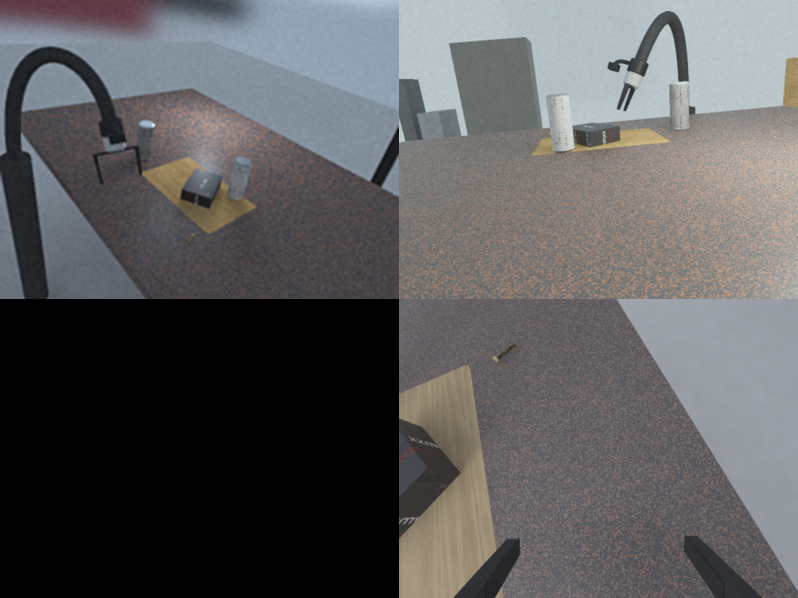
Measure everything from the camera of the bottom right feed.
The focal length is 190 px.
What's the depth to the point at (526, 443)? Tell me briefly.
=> About 21.0 centimeters from the camera.
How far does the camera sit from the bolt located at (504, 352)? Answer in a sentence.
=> It's about 24.7 centimeters away.
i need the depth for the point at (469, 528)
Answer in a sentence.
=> It's 19.4 centimeters away.
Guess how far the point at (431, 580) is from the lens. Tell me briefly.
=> 18.6 centimeters, roughly.
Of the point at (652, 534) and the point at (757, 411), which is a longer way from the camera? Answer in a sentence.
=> I think the point at (757, 411).
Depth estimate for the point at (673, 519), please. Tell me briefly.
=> Maybe 16.8 centimeters.
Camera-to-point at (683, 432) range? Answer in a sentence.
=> It's about 18.7 centimeters away.
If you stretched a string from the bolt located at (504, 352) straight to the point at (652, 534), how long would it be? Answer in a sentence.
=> It comes to 27.9 centimeters.
